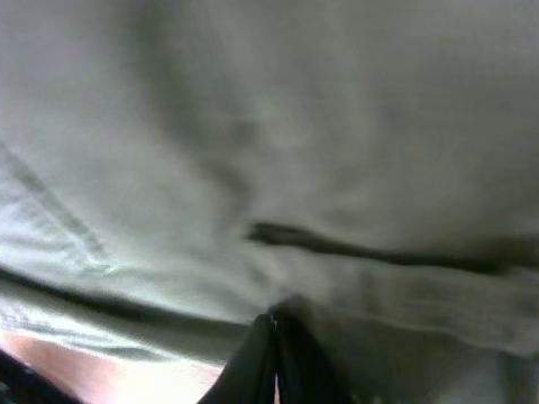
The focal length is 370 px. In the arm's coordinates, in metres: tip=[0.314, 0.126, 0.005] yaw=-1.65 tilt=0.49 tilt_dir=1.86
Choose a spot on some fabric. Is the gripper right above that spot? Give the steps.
Fabric: pixel (143, 124)
Where the gripper would land: (299, 294)
Error right in the picture ≈ -0.050 m
Error up in the picture ≈ 0.042 m
Picture right, in the arm's axes = (cos(yaw), sin(yaw)) = (cos(-1.65), sin(-1.65)) = (-0.079, -0.997)
Picture up, in the arm's axes = (-sin(yaw), cos(yaw)) = (0.997, -0.079)
Move = error right * picture right + error up * picture up = -0.050 * (-0.079, -0.997) + 0.042 * (0.997, -0.079) = (0.046, 0.047) m
Target = tip + move = (0.314, 0.126) + (0.046, 0.047) = (0.360, 0.173) m
Distance to move = sqrt(0.046^2 + 0.047^2) = 0.066 m
Lined up (within 0.02 m)? 0.066 >= 0.02, so no
